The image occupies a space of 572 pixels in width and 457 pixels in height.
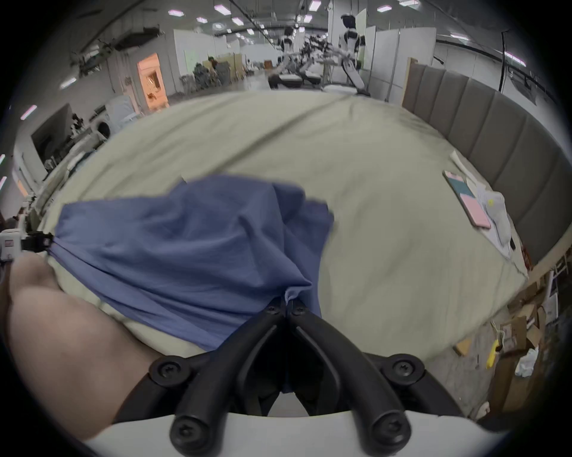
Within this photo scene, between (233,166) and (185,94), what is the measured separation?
25.615 feet

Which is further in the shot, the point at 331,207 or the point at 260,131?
the point at 260,131

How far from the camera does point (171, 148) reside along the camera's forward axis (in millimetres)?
296

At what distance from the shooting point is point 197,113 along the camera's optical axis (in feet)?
1.59

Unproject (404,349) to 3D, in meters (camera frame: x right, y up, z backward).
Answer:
(0.100, -0.102, -0.095)

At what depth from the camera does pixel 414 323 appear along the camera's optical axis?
108mm

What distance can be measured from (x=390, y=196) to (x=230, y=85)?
6.75 meters

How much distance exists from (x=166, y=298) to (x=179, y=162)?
0.24 meters

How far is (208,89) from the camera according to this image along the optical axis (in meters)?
4.36

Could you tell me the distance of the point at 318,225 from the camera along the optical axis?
0.552 feet

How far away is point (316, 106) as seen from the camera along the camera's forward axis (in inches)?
18.48

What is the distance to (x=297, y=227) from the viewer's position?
6.64 inches

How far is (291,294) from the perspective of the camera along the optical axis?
111 mm

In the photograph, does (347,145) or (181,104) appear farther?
(181,104)

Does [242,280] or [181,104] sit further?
[181,104]

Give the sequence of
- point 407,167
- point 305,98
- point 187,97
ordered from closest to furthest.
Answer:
point 407,167 < point 305,98 < point 187,97

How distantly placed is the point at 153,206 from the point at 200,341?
0.561 ft

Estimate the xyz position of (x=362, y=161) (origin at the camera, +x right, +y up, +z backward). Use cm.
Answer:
(13.0, 11.4, -25.3)

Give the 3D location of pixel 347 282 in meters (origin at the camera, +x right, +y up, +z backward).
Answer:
(0.053, -0.046, -0.135)

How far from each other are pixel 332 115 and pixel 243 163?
0.34 metres

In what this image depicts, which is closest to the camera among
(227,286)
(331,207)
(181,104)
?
(227,286)

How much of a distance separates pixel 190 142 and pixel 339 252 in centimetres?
36.9

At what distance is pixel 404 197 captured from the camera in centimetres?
20.4
